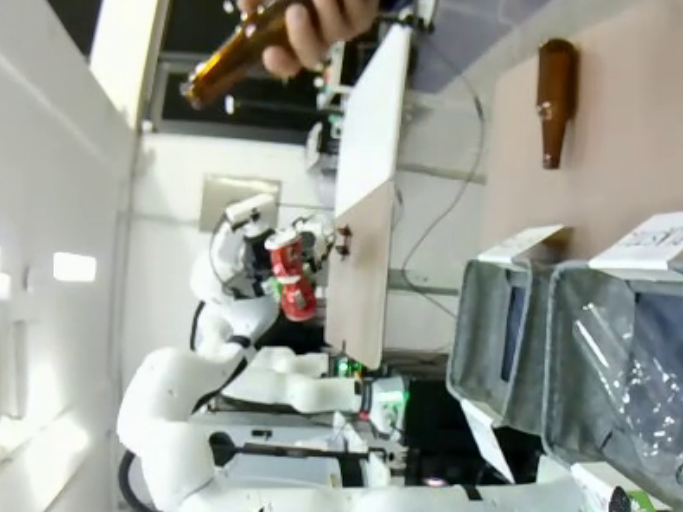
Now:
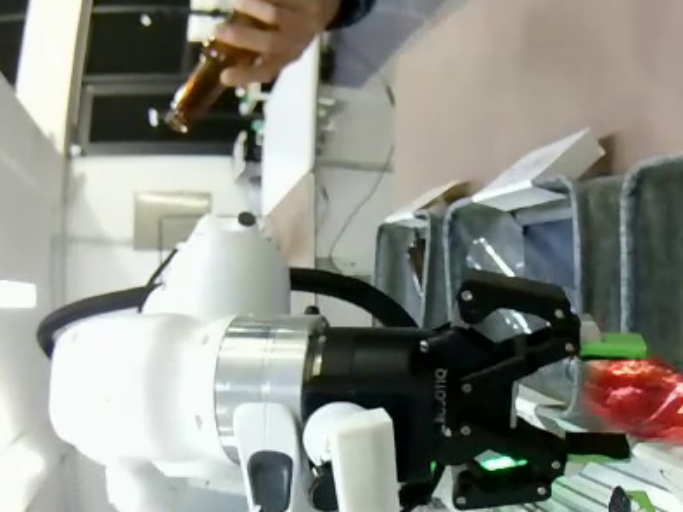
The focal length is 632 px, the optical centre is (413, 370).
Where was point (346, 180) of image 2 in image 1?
[424, 186]
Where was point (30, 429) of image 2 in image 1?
[78, 403]
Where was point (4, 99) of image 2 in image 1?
[76, 70]
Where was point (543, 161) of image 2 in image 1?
[677, 236]
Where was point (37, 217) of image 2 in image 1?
[103, 190]
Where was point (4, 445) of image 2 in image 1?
[50, 418]
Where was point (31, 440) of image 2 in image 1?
[78, 414]
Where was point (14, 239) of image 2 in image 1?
[78, 212]
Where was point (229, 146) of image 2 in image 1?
[303, 136]
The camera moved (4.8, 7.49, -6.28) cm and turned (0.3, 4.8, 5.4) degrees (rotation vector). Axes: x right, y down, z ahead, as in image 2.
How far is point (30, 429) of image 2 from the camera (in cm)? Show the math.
Match in image 1: (78, 403)
Lens distortion: too large to triangulate
Depth ≈ 389.6 cm
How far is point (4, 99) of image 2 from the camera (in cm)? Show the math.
Match in image 1: (76, 70)
Lens distortion: too large to triangulate
Depth ≈ 321.4 cm
